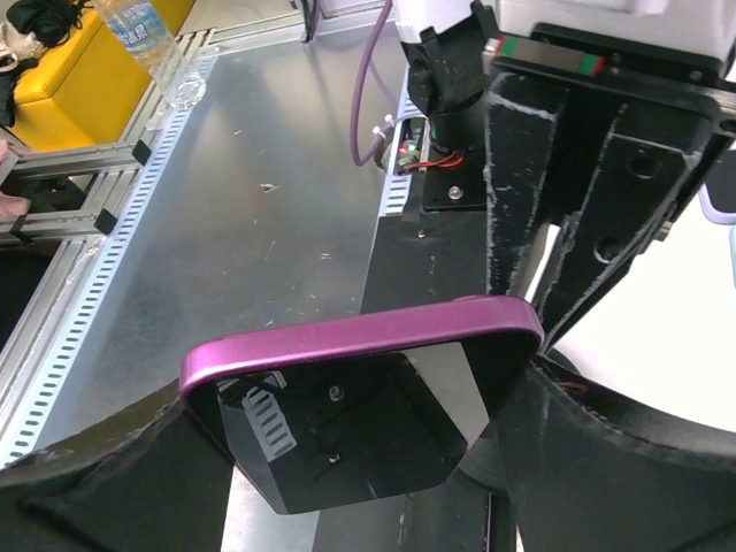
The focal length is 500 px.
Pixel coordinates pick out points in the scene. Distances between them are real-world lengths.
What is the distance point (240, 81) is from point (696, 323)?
66.5cm

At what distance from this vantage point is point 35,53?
192.2 centimetres

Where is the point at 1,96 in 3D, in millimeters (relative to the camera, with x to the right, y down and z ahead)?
(-1387, -681, 1869)

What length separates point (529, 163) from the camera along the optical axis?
0.493 ft

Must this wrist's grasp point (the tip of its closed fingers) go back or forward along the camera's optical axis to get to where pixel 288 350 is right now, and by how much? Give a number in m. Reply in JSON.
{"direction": "back", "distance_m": 0.051}

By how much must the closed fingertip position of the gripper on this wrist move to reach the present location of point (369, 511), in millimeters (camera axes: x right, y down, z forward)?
(2, 159, 223)

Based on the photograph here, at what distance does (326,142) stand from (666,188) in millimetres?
519

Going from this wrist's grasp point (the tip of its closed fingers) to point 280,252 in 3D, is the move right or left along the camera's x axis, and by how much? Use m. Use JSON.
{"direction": "left", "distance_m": 0.094}

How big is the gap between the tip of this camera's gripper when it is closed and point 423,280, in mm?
318

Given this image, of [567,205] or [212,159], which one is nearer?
[567,205]

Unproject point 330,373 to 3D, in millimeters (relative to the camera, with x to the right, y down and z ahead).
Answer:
(-8, 20, 101)

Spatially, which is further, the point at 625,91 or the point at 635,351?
the point at 635,351

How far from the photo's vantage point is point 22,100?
6.107ft

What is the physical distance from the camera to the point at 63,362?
54.9 cm

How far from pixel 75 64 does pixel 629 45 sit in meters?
2.318

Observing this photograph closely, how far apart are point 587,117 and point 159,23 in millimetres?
680

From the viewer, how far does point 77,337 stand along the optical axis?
0.563m

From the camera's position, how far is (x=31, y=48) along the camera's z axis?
1.910 metres

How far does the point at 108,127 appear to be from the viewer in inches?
81.57

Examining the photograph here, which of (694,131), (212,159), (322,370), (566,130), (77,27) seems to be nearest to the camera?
(322,370)

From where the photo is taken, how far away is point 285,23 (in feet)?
2.589

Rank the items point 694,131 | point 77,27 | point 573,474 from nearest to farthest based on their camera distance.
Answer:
point 573,474 → point 694,131 → point 77,27

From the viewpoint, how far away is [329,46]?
72.5cm

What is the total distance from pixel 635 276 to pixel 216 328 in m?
0.394

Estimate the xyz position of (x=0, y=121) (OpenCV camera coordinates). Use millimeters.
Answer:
(-1441, -606, 1935)

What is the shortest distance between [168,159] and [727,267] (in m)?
0.659

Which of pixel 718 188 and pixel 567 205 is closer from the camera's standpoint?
pixel 567 205
